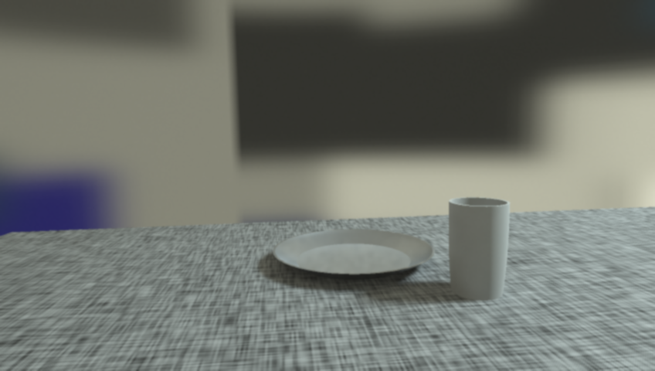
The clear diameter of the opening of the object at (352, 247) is 18.1 centimeters.
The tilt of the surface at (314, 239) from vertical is 61 deg.
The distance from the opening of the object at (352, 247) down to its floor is 1.4 centimeters.
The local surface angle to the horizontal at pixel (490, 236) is 89 deg.
